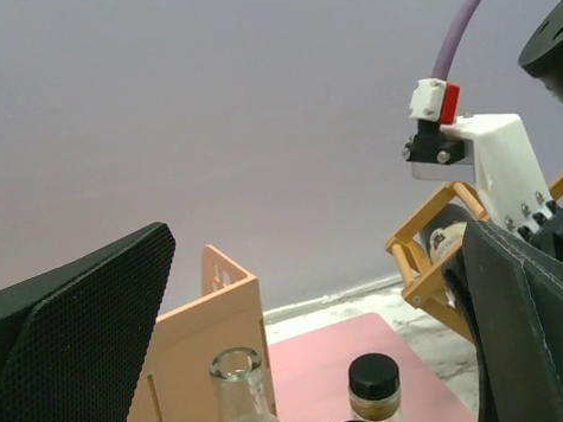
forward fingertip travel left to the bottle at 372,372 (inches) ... 0.5
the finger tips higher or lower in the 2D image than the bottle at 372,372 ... higher
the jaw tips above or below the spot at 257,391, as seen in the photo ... above
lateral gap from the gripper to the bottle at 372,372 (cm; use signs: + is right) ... 2.5
